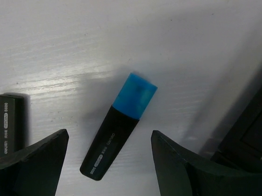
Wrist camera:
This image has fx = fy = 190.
The actual length of the blue-capped black highlighter located at 116,127 is close to 0.105 metres.
Edge to edge, the blue-capped black highlighter located at 116,127 spans 0.027 metres.
The distance from the camera to the blue-capped black highlighter located at 116,127 is 0.160 metres.
